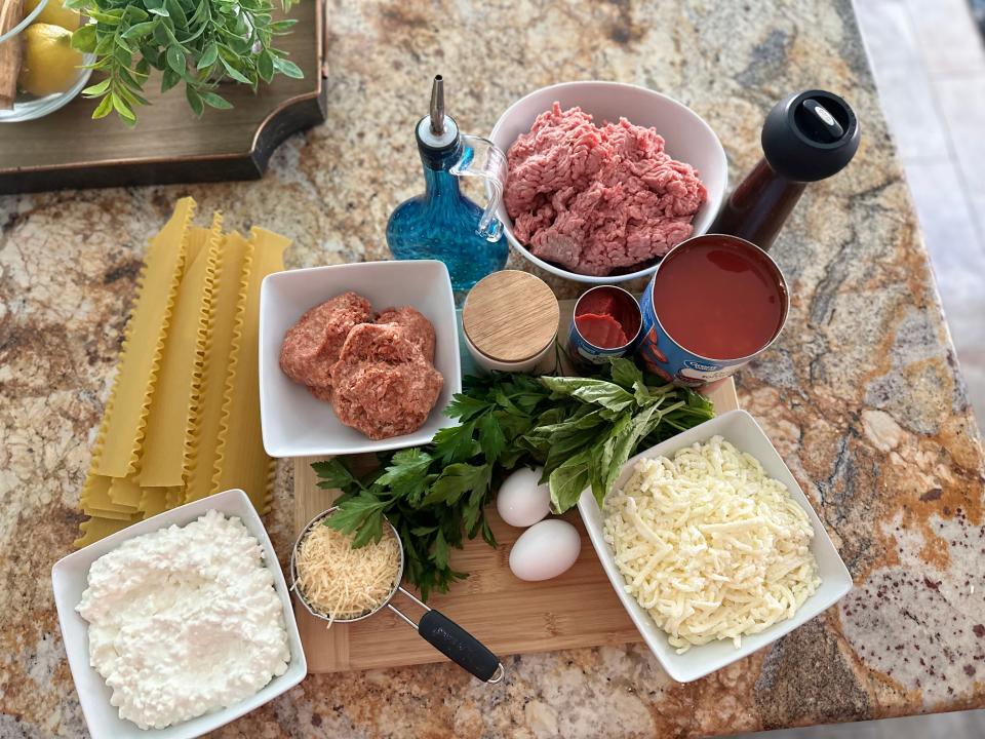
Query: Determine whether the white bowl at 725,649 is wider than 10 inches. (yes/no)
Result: no
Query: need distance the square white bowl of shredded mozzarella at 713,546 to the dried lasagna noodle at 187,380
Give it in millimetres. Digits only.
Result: 389
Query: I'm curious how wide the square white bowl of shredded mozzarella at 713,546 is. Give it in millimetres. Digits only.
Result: 151
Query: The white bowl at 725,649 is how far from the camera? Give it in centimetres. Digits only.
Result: 64.5
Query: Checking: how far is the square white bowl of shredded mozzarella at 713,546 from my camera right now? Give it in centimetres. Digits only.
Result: 65.7
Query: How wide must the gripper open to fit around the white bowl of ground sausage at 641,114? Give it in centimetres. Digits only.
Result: 18.0
